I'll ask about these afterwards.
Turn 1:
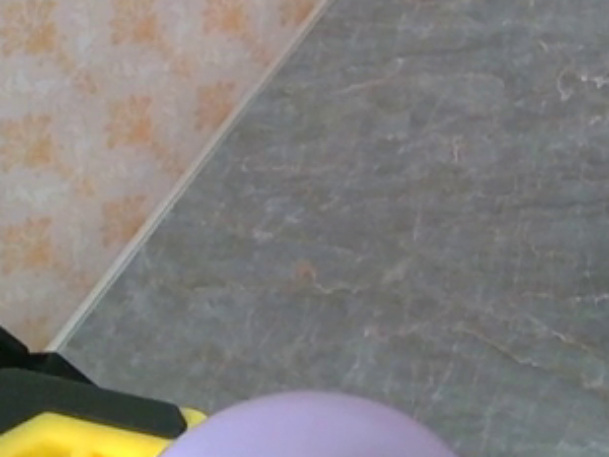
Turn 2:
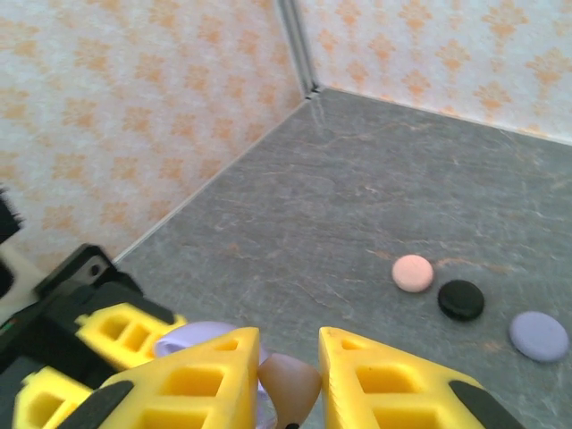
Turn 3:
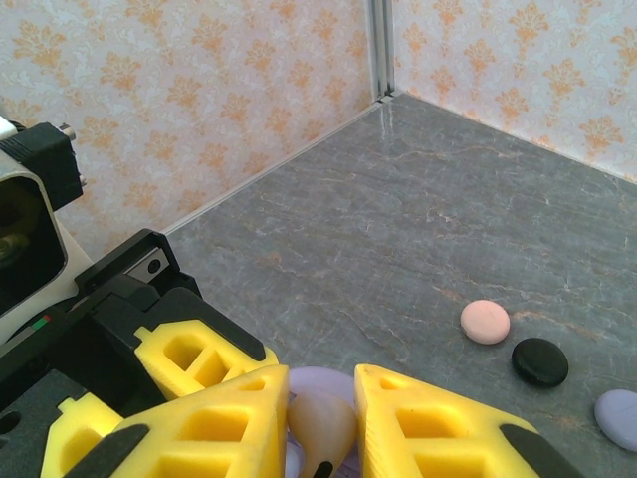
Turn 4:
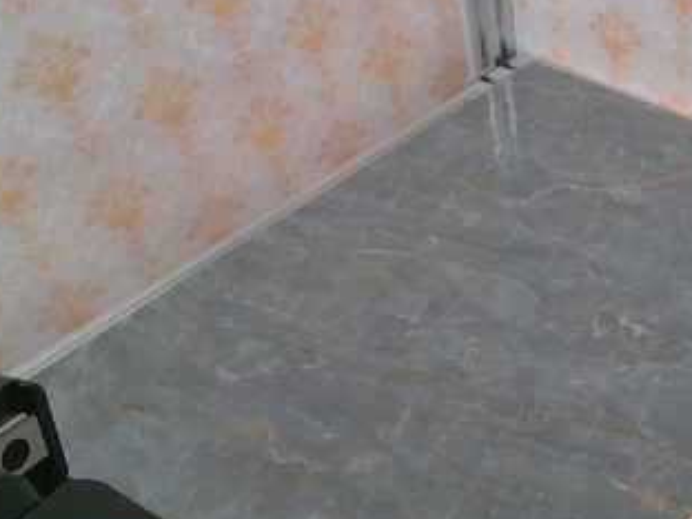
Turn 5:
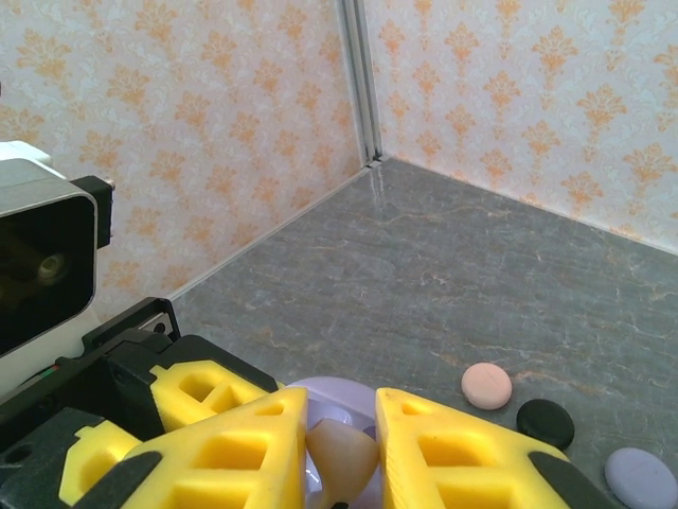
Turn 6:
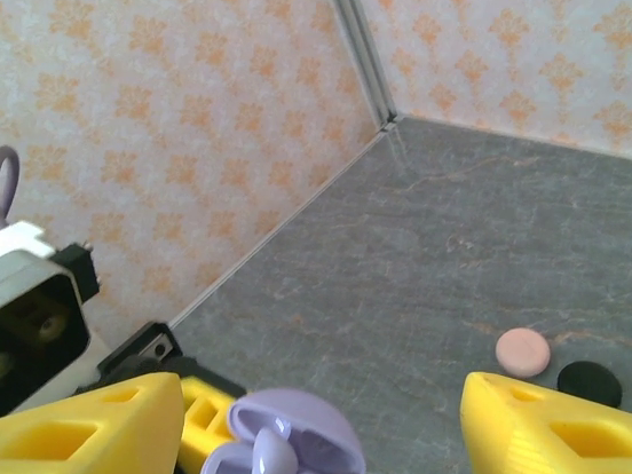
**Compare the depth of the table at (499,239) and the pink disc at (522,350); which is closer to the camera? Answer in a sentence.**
Of the table at (499,239) and the pink disc at (522,350), the one in front from the camera's view is the pink disc.

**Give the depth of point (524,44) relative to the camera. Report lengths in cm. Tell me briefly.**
The camera is separated from point (524,44) by 59.8 cm.

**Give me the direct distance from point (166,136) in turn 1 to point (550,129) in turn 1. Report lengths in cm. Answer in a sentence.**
The vector from point (166,136) in turn 1 to point (550,129) in turn 1 has a length of 38.7 cm.

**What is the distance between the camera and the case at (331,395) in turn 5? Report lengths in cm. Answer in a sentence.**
The photo places the case at (331,395) in turn 5 at a depth of 11.0 cm.

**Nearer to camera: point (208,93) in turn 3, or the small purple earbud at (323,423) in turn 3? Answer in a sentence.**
Of point (208,93) in turn 3 and the small purple earbud at (323,423) in turn 3, the one in front from the camera's view is the small purple earbud at (323,423) in turn 3.

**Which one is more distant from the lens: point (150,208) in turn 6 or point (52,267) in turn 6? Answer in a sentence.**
Between point (52,267) in turn 6 and point (150,208) in turn 6, the one that lies farther from the camera is point (150,208) in turn 6.

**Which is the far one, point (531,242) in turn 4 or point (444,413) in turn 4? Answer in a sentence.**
Between point (531,242) in turn 4 and point (444,413) in turn 4, the one lying at greater depth is point (531,242) in turn 4.

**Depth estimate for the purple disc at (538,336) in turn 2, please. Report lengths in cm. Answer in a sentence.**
Measured from the camera, the purple disc at (538,336) in turn 2 is 34.9 cm away.

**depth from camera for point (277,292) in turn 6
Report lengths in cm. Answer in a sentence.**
The camera sees point (277,292) in turn 6 at a depth of 65.8 cm.

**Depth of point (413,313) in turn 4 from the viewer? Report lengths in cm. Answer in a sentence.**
From the lens, point (413,313) in turn 4 is about 59.5 cm away.

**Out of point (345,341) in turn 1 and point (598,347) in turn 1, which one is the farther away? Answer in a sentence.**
Measured from the camera, the farther of point (345,341) in turn 1 and point (598,347) in turn 1 is point (345,341) in turn 1.

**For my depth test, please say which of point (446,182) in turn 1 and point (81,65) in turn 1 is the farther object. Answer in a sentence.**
Ranking point (446,182) in turn 1 and point (81,65) in turn 1 by depth, the farther comes out as point (81,65) in turn 1.

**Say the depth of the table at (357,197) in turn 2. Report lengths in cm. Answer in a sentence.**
Relative to the camera, the table at (357,197) in turn 2 sits at a depth of 56.7 cm.

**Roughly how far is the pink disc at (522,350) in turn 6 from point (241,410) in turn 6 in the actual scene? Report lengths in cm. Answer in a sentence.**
The straight-line distance between the pink disc at (522,350) in turn 6 and point (241,410) in turn 6 is 37.2 cm.

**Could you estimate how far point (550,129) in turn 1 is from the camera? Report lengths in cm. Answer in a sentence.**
Looking through the camera, point (550,129) in turn 1 is about 51.3 cm away.

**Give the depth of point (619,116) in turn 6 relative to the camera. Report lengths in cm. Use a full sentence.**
The distance from the camera to point (619,116) in turn 6 comes out to 56.7 cm.

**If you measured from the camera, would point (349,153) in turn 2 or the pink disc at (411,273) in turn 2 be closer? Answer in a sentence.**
In the comparison between point (349,153) in turn 2 and the pink disc at (411,273) in turn 2, the closer to the camera is the pink disc at (411,273) in turn 2.

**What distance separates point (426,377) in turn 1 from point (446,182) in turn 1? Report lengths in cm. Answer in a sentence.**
The distance from point (426,377) in turn 1 to point (446,182) in turn 1 is 14.5 cm.

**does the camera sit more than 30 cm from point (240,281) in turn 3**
yes

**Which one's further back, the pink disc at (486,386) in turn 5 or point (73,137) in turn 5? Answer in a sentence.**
Between the pink disc at (486,386) in turn 5 and point (73,137) in turn 5, the object deeper in the scene is point (73,137) in turn 5.

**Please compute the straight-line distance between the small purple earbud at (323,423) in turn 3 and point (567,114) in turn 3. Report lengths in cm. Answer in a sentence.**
The distance of the small purple earbud at (323,423) in turn 3 from point (567,114) in turn 3 is about 64.7 cm.

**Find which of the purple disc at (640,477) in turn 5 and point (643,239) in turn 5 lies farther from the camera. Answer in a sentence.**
Ranking the purple disc at (640,477) in turn 5 and point (643,239) in turn 5 by depth, the farther comes out as point (643,239) in turn 5.

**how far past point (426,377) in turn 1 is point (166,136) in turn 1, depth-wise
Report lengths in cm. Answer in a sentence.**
Taking point (426,377) in turn 1 as the reference, point (166,136) in turn 1 is farther away by 29.4 cm.

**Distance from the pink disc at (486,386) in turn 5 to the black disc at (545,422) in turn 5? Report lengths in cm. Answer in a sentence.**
The 3D distance between the black disc at (545,422) in turn 5 and the pink disc at (486,386) in turn 5 comes to 6.1 cm.

